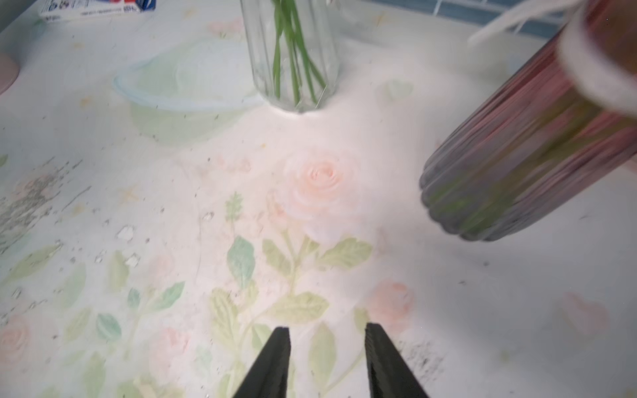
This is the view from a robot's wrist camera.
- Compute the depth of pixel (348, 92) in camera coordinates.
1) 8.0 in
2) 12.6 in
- 2
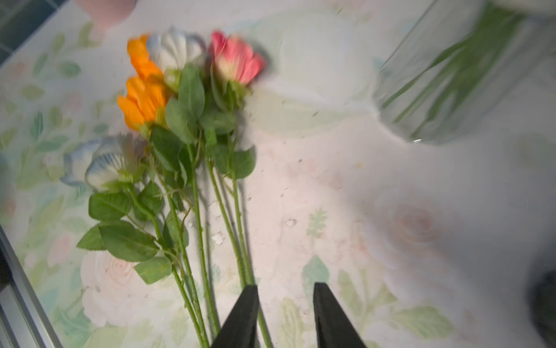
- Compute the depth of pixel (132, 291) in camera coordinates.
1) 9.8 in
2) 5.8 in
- 1
